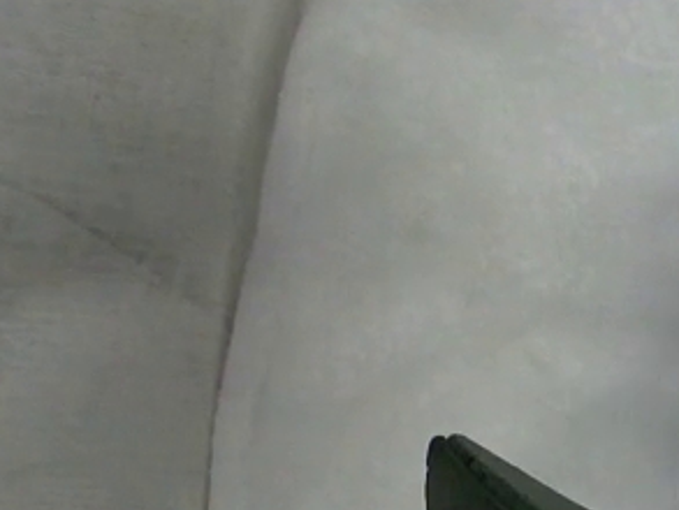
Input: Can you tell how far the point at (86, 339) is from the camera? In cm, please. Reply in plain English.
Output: 19.3 cm from the camera.
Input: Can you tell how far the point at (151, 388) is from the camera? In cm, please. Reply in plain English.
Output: 20.4 cm from the camera.
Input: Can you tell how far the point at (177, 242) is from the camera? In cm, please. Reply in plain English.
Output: 19.5 cm from the camera.
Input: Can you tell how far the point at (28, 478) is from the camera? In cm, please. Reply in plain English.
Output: 19.8 cm from the camera.
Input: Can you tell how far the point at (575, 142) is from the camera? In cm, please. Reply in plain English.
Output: 22.7 cm from the camera.
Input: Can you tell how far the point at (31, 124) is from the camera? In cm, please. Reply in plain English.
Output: 17.3 cm from the camera.
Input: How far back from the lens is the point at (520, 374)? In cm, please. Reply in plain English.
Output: Estimated at 24.6 cm.
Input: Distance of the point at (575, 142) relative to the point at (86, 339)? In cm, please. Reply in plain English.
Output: They're about 12.3 cm apart.
